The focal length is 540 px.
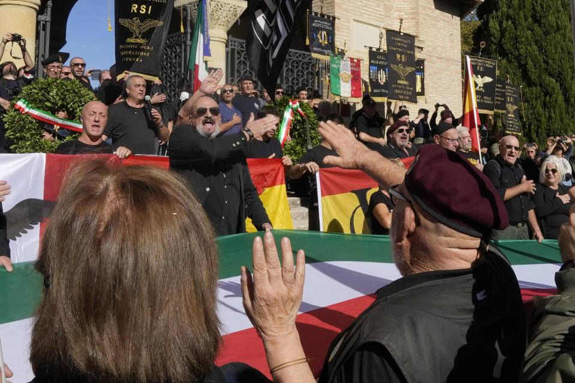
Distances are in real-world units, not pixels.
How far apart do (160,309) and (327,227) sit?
21.5 ft

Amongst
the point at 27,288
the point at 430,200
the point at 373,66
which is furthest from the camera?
the point at 373,66

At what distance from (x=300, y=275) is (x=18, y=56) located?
32.0ft

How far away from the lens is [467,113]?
1065cm

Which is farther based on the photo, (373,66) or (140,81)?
(373,66)

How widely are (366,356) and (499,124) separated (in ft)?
70.3

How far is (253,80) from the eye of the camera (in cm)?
1180

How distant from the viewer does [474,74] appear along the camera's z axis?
46.5 feet

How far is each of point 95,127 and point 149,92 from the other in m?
3.93

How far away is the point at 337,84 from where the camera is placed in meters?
13.8

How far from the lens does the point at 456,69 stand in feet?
66.7

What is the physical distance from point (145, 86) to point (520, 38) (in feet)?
66.5

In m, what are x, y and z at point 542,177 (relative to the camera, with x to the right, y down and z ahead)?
(3.69, -0.21, 7.86)

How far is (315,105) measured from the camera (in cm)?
1234

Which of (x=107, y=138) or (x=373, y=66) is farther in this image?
(x=373, y=66)

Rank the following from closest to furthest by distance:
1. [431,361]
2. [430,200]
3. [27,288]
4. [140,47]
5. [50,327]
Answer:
[50,327] < [431,361] < [430,200] < [27,288] < [140,47]

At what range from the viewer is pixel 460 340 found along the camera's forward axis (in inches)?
63.7

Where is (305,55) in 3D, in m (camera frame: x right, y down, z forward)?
(0.50, -3.75, 14.95)

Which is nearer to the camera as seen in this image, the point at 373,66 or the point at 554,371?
the point at 554,371

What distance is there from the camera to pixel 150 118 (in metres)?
7.81

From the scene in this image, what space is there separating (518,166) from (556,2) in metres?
19.5

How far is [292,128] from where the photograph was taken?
10.2 m

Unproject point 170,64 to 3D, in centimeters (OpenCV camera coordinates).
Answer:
(-281, -305, 1302)
